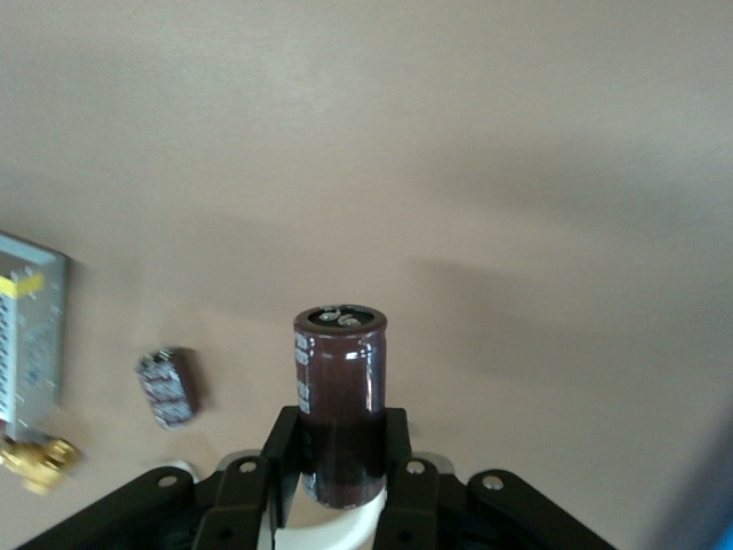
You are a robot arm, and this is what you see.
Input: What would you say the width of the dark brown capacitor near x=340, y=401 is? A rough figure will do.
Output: 1 inch
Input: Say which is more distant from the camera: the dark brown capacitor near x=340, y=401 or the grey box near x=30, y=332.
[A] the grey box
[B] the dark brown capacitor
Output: [A] the grey box
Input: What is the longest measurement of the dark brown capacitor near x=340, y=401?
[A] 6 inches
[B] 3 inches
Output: [B] 3 inches
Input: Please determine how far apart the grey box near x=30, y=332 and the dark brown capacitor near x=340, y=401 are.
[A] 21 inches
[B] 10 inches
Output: [B] 10 inches
